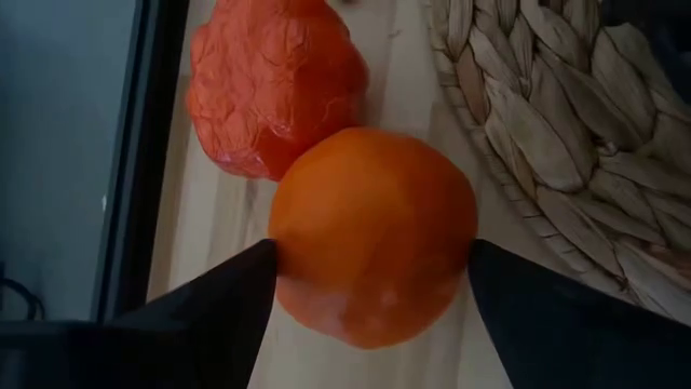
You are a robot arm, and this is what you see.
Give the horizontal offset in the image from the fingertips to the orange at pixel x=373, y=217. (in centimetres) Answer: Left by 0.3 cm.
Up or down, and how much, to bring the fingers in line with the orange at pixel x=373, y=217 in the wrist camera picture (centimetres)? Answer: Up by 1.9 cm.
